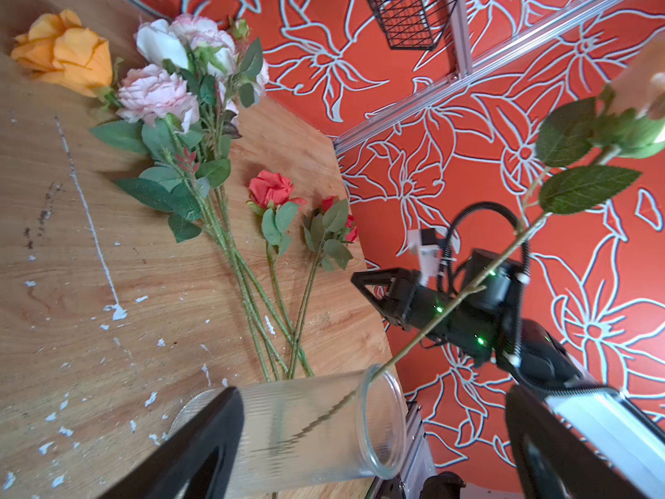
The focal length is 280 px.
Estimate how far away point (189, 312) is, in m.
0.30
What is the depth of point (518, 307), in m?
0.33
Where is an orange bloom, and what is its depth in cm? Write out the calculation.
Pixel: (59, 49)
Edge pixels: (45, 81), (88, 29)
Apparent size = √((88 − 45)² + (81 − 29)²) = 67 px
True size ≈ 5.5 cm
Depth = focal length × true size / apparent size = 280 × 5.5 / 67 = 23.0 cm
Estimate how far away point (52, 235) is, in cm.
22.3
